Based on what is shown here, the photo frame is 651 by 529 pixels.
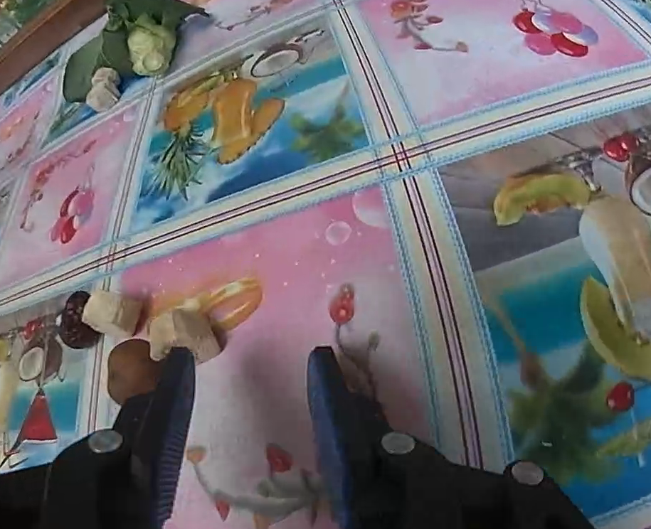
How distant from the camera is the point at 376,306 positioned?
0.142 m

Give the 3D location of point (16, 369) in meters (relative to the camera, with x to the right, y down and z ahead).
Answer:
(-0.165, 0.060, 0.190)

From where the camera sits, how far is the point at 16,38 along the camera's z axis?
0.930 m

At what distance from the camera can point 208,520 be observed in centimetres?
12.3

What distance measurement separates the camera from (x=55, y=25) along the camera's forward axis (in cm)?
92.5

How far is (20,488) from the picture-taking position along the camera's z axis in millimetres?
60

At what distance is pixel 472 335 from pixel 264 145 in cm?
12.9

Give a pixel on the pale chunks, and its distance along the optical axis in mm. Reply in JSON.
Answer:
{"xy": [183, 332], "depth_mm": 141}

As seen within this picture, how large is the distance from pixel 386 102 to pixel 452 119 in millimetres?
34

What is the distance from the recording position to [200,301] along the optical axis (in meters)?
0.168

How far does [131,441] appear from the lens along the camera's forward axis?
7.6 cm

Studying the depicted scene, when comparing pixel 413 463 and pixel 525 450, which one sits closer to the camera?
pixel 413 463

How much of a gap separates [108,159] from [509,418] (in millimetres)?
262

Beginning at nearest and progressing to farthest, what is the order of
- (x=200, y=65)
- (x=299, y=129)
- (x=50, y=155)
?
(x=299, y=129)
(x=200, y=65)
(x=50, y=155)

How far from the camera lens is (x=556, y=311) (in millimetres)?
119

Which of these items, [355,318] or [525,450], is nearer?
[525,450]

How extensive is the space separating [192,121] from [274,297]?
0.439 feet

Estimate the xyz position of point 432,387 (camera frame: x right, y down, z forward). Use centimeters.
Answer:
(3.2, 3.6, 12.3)
